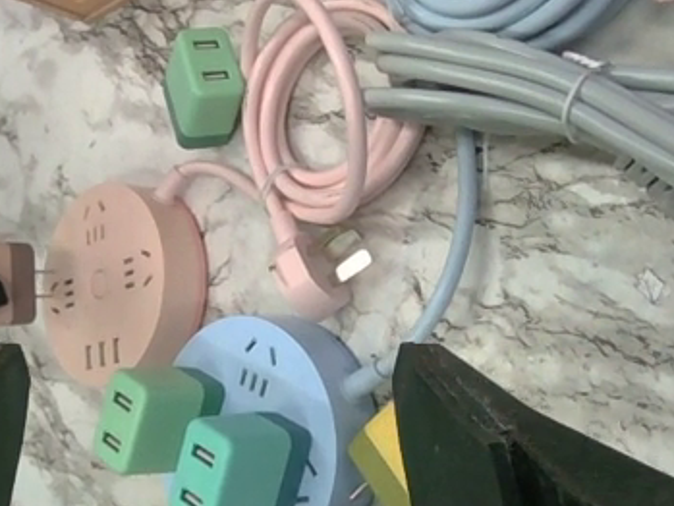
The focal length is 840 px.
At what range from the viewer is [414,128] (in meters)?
0.332

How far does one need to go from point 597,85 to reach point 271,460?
172 millimetres

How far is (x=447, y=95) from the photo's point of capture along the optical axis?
28.2cm

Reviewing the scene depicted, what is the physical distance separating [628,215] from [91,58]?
0.343 meters

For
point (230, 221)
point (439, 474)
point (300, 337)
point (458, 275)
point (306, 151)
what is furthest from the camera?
point (230, 221)

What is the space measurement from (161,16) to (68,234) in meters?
0.133

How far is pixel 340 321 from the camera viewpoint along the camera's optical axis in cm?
36.4

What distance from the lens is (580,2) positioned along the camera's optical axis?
28.1 centimetres

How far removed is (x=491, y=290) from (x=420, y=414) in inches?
7.67

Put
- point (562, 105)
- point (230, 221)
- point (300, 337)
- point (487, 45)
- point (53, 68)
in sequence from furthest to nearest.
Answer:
point (53, 68)
point (230, 221)
point (300, 337)
point (487, 45)
point (562, 105)

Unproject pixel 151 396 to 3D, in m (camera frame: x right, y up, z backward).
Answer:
(-0.075, -0.058, -0.329)

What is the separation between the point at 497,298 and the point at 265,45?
0.157 m

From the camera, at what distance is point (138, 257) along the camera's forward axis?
41.0 centimetres

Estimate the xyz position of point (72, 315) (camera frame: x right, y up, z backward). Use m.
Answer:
(-0.144, -0.034, -0.441)

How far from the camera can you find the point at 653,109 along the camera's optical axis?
0.243 meters

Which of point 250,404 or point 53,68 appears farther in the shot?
point 53,68

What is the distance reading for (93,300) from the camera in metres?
0.429

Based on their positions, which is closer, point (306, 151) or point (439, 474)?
point (439, 474)

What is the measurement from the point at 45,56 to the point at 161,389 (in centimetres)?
30.2

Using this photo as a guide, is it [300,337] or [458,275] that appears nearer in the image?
[458,275]

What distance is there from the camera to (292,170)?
36.9cm

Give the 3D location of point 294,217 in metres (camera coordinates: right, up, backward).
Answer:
(-0.019, 0.015, -0.366)

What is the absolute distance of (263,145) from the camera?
377mm
